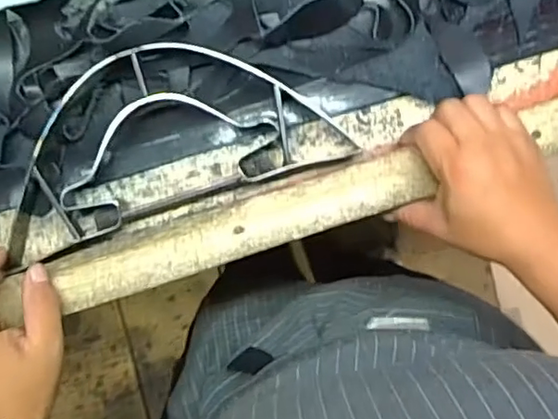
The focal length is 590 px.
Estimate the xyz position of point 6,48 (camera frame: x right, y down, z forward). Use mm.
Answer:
(-213, -127, 473)

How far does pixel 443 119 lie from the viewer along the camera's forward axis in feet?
1.36

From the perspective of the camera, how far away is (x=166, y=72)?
18.63 inches

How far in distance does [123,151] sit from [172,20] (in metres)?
0.11

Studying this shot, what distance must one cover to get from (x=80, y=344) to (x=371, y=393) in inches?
46.27

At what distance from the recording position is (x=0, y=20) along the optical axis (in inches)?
18.30

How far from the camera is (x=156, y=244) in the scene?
44.6cm

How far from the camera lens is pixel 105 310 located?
135.2 cm

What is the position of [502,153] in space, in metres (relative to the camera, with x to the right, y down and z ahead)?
(0.153, -0.039, 0.395)

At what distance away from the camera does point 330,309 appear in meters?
0.54

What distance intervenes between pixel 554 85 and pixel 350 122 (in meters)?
0.17

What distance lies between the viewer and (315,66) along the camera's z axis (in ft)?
1.54

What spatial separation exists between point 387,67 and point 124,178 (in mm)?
226

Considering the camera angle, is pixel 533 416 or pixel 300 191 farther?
pixel 300 191

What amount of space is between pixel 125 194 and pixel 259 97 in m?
0.13

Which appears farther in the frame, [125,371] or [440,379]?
[125,371]

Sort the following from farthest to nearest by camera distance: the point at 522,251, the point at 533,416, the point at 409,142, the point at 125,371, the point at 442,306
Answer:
the point at 125,371 → the point at 442,306 → the point at 409,142 → the point at 522,251 → the point at 533,416

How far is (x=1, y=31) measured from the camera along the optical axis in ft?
1.54

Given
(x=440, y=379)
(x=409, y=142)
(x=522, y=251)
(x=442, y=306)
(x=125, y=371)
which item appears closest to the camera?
(x=440, y=379)

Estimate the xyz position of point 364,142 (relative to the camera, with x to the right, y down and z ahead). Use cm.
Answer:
(6.9, -5.4, 47.1)

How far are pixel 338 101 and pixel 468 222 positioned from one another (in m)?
0.14

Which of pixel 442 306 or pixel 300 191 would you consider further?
pixel 442 306

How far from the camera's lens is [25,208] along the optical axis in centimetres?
46.4
